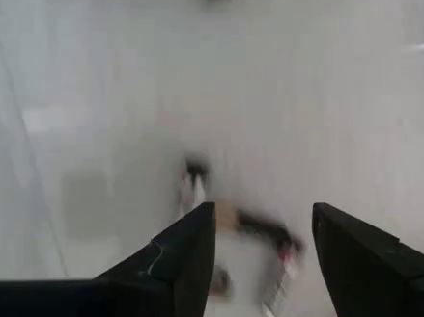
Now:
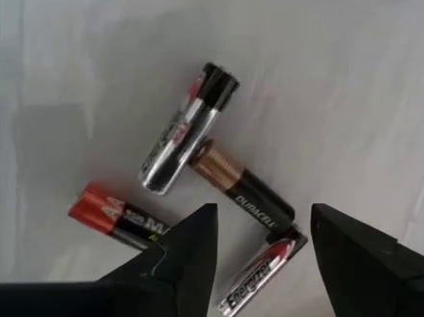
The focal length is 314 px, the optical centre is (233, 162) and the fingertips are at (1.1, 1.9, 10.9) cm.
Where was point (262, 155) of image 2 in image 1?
[248, 194]
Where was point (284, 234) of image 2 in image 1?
[287, 243]
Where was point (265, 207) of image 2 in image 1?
[264, 230]
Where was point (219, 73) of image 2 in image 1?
[195, 167]
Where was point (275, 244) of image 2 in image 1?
[284, 256]
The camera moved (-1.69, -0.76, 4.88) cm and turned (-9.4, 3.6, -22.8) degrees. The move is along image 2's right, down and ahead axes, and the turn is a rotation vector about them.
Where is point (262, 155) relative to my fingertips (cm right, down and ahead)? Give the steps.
Same point in image 1: (248, 194)
Lens distortion: small
Without the rotation = (248, 194) rotated by (9.4, -3.6, 22.8) degrees = (225, 143)
Shift in x = 225 − 262 = -37 px
Pixels from centre = 225 − 233 = -8 px
Depth = (focal length × move right − pixels from centre × move ahead) ÷ shift = (314 × (-1.69) − (-8) × 4.88) ÷ (-37) = (-530.66 − (-39.04)) ÷ (-37) = -491.62 ÷ (-37) = 13.3 cm
Right of the camera = (x − centre x) × depth ÷ focal length = (262 − 233) × 13.3 ÷ 314 = 1.2 cm
Down from the camera = (y − centre y) × depth ÷ focal length = (155 − 162) × 13.3 ÷ 314 = -0.3 cm
Offset = (right, down, depth) − fingertips = (1.2, -0.3, 13.3) − (1.1, 1.9, 10.9) = (0.1, -2.2, 2.4) cm
Between the fingers? no
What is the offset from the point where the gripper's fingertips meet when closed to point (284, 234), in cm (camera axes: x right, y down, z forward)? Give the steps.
Same point in image 1: (287, 243)
Lens distortion: small
Without the rotation = (287, 243) rotated by (9.4, -3.6, 22.8) degrees = (242, 201)
Shift in x = 242 − 284 = -42 px
Pixels from centre = 242 − 233 = 9 px
Depth = (focal length × move right − pixels from centre × move ahead) ÷ shift = (314 × (-1.69) − 9 × 4.88) ÷ (-42) = (-530.66 − 43.92) ÷ (-42) = -574.58 ÷ (-42) = 13.7 cm
Right of the camera = (x − centre x) × depth ÷ focal length = (284 − 233) × 13.7 ÷ 314 = 2.2 cm
Down from the camera = (y − centre y) × depth ÷ focal length = (234 − 162) × 13.7 ÷ 314 = 3.1 cm
Offset = (right, down, depth) − fingertips = (2.2, 3.1, 13.7) − (1.1, 1.9, 10.9) = (1.1, 1.2, 2.8) cm
Between the fingers? no
